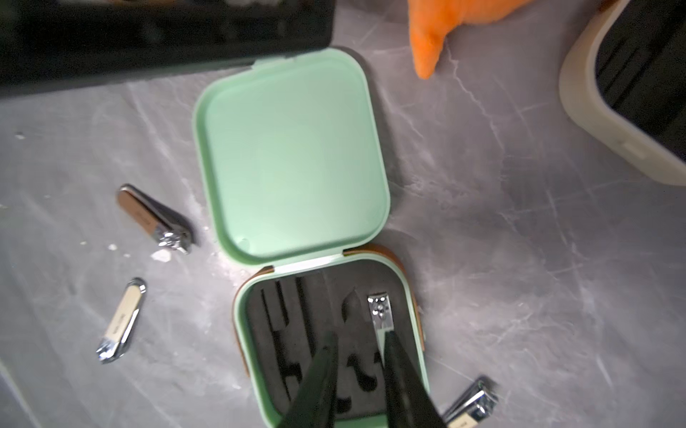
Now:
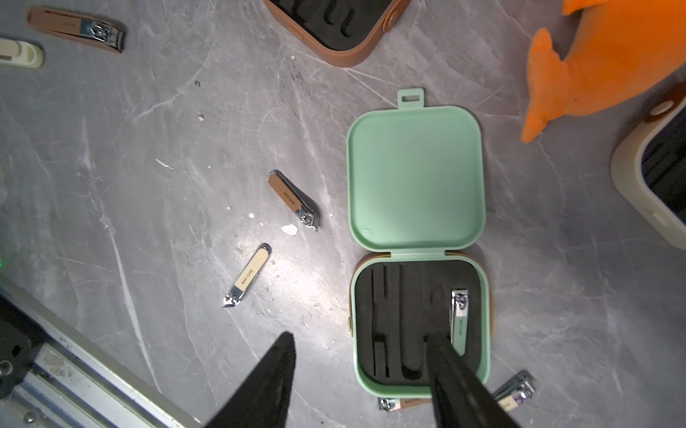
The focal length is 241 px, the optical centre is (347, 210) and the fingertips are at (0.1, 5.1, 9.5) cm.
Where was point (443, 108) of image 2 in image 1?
[314, 56]
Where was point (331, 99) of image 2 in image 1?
[171, 75]
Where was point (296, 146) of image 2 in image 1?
[143, 147]
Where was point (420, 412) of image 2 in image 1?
out of view
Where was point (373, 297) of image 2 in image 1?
[271, 323]
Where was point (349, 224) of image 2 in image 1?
[218, 238]
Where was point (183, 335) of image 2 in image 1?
[75, 401]
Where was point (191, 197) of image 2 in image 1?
[36, 238]
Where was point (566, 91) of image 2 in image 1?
out of view
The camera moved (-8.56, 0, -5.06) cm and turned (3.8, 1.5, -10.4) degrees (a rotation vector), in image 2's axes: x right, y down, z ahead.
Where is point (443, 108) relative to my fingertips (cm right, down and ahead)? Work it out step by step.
Match in image 1: (314, 56)
Lens distortion: small
With the camera's turn undone = (314, 56) rotated by (-3.8, -1.5, 10.4) degrees = (335, 73)
Parallax in x = 335 − 443 = -108 px
Pixels from centre = 335 − 347 = -12 px
Depth = (focal length × move right − pixels from centre × move ahead) / parallax = (241 × (-8.56) − (-12) × (-5.06)) / (-108) = (-2062.96 − 60.72) / (-108) = -2123.68 / (-108) = 19.7 cm
Right of the camera ≈ 7.8 cm
Down from the camera ≈ -7.7 cm
Offset = (right, down, depth) − fingertips = (7.8, -7.7, 19.7) − (0.1, 5.1, 9.5) = (7.7, -12.8, 10.2) cm
Between the fingers? no
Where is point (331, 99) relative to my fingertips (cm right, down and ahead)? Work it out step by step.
Match in image 1: (171, 75)
Lens distortion: small
With the camera's turn undone = (171, 75) rotated by (-3.8, -1.5, 10.4) degrees = (194, 64)
Parallax in x = 194 − 331 = -137 px
Pixels from centre = 194 − 347 = -153 px
Depth = (focal length × move right − pixels from centre × move ahead) / parallax = (241 × (-8.56) − (-153) × (-5.06)) / (-137) = (-2062.96 − 774.18) / (-137) = -2837.14 / (-137) = 20.7 cm
Right of the camera ≈ -1.4 cm
Down from the camera ≈ -9.0 cm
Offset = (right, down, depth) − fingertips = (-1.4, -9.0, 20.7) − (0.1, 5.1, 9.5) = (-1.5, -14.1, 11.2) cm
Between the fingers? no
